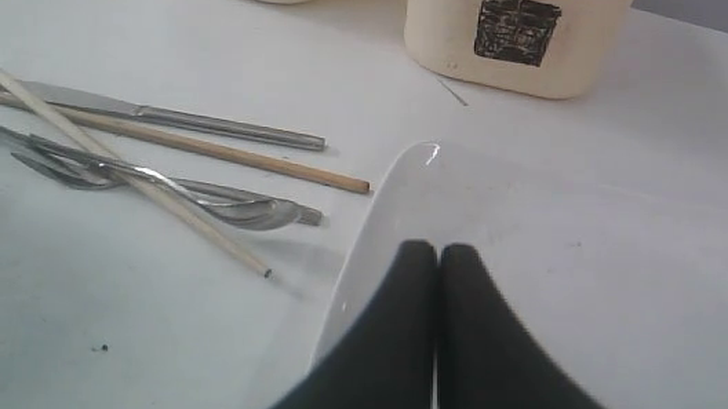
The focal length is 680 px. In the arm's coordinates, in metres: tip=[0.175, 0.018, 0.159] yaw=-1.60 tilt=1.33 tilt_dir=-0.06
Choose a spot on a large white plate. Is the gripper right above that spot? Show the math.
Large white plate: at (621, 316)
Where the gripper would land: below the image
Offset right in the image ~ 0.119 m
Offset up in the image ~ 0.149 m
Image right, in the arm's axes = (cos(yaw), sin(yaw)) = (cos(-1.60), sin(-1.60)) = (-0.029, -1.000)
Image up, in the arm's axes = (-sin(yaw), cos(yaw)) = (1.000, -0.029)
Move = offset right * image right + offset up * image up = 0.119 * (-0.029, -1.000) + 0.149 * (1.000, -0.029) = (0.146, -0.123) m
Goal = tip + move = (0.175, 0.018) + (0.146, -0.123) = (0.321, -0.105) m
Distance to move = sqrt(0.146**2 + (-0.123)**2) = 0.191 m
Lined up (within 0.02 m)? 0.191 >= 0.02, so no
